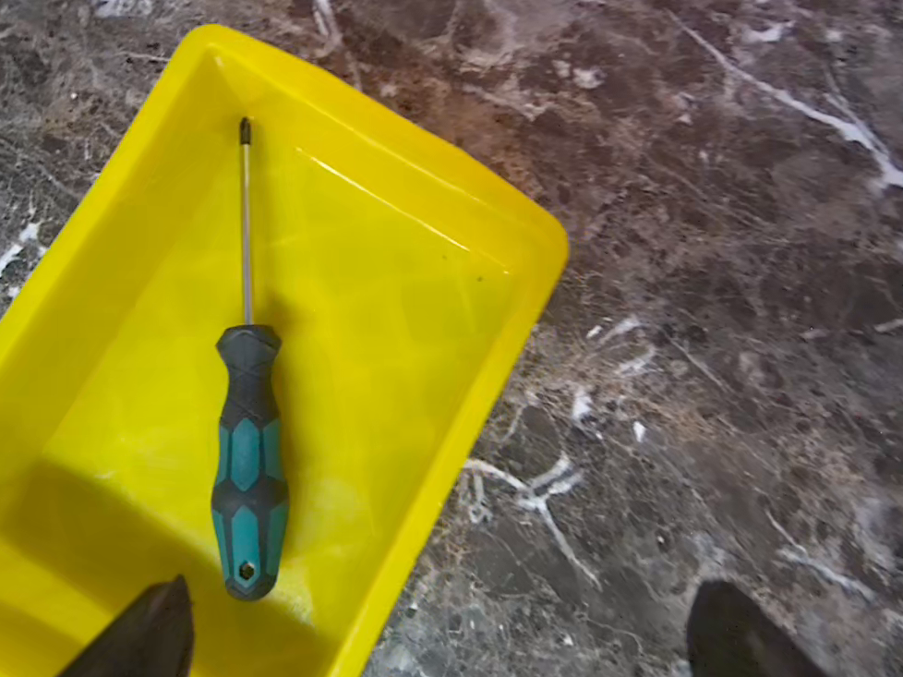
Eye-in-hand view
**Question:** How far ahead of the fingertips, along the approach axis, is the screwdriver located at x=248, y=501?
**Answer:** 12.8cm

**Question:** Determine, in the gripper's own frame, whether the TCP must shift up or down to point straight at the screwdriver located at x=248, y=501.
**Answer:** down

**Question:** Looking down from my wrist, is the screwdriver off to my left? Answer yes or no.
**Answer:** yes

